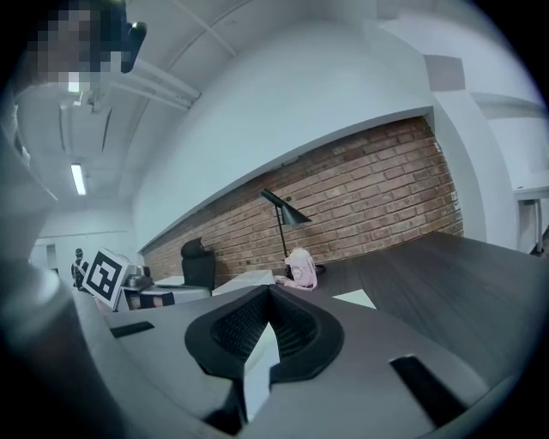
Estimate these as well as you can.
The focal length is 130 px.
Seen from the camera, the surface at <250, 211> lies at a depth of 96.0 cm.
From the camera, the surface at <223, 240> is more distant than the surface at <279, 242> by 23.5 cm.
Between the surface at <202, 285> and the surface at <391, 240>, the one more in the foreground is the surface at <391, 240>.
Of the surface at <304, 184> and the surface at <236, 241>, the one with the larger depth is the surface at <236, 241>.
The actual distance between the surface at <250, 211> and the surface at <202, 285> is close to 77.2 cm.
